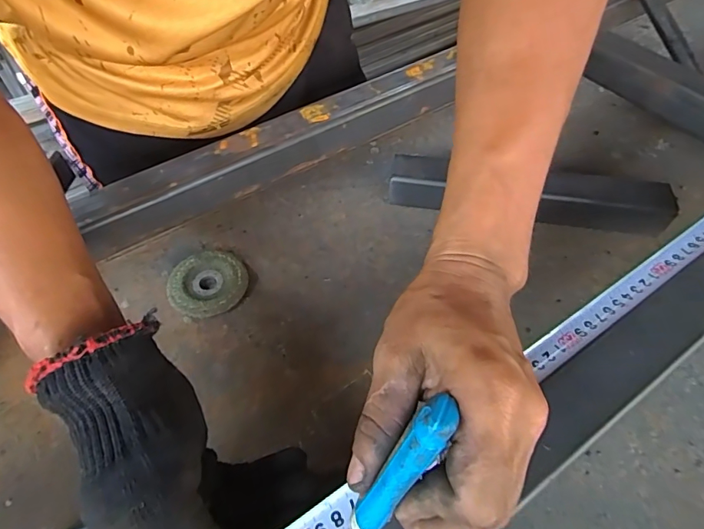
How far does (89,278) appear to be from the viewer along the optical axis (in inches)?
10.50

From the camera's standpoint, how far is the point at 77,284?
0.255 meters

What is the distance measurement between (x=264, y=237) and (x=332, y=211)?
0.252ft

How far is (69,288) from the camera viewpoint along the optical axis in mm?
250

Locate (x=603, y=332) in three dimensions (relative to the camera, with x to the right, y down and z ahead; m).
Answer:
(0.162, 0.043, 0.300)

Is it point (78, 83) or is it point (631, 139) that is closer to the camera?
point (78, 83)

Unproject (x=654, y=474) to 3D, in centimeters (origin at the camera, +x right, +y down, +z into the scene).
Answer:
(21.3, 14.7, 33.4)

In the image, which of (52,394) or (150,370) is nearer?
(52,394)

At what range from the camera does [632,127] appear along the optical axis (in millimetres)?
561

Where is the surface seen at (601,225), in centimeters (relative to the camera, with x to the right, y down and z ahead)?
(25.1, -4.0, 46.3)

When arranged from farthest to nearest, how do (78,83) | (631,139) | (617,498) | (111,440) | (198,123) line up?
(631,139) → (198,123) → (78,83) → (617,498) → (111,440)

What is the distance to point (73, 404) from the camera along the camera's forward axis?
22.2 centimetres

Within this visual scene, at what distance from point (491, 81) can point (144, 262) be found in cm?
34.7

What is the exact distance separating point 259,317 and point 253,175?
0.412ft

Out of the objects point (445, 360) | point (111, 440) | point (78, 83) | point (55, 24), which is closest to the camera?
point (445, 360)

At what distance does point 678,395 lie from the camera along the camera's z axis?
368 millimetres

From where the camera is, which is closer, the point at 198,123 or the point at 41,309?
the point at 41,309

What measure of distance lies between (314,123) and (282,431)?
26.4cm

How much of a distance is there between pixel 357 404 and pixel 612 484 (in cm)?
18.6

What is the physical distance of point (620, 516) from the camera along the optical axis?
1.041 ft

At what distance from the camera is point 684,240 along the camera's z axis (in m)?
0.353

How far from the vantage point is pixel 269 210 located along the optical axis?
0.478 meters

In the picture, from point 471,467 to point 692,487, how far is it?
0.266m
